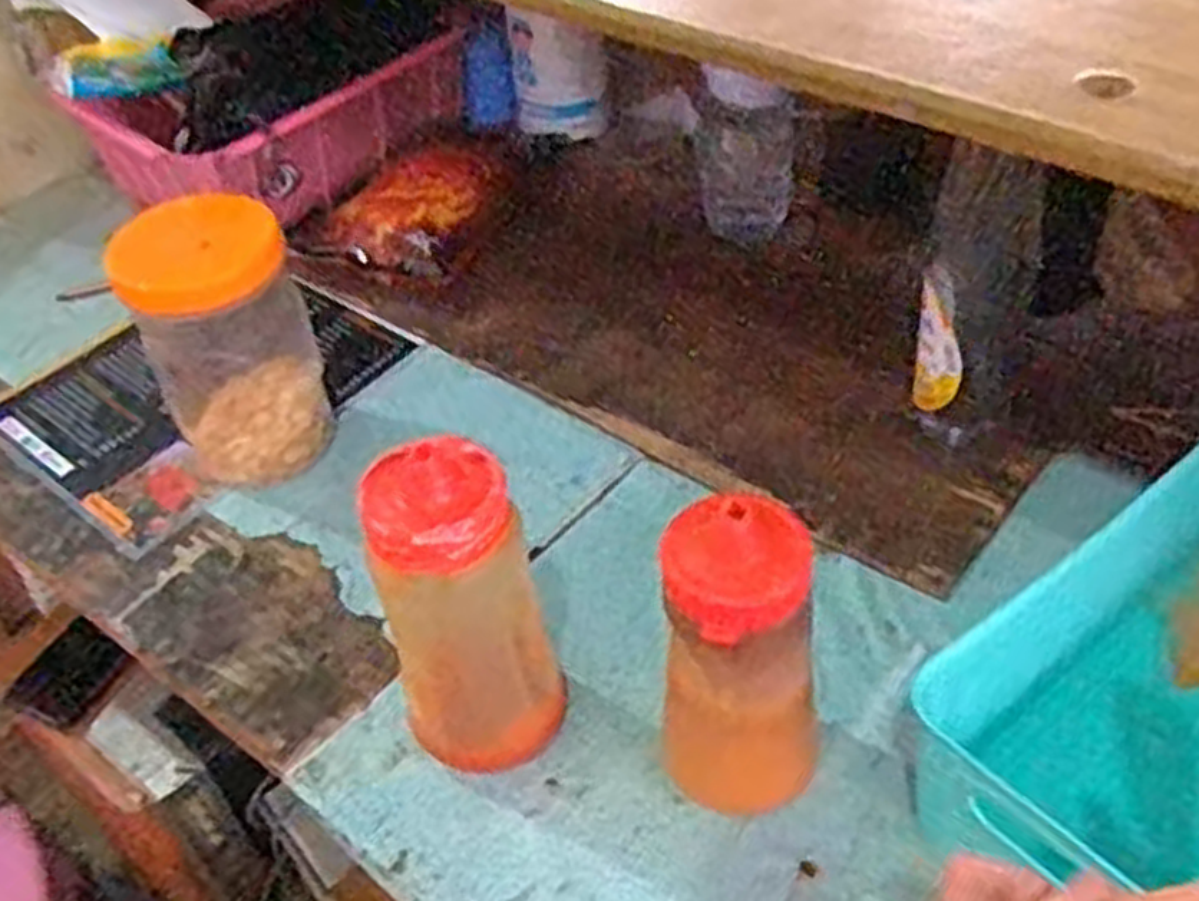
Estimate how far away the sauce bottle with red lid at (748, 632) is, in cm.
49.9
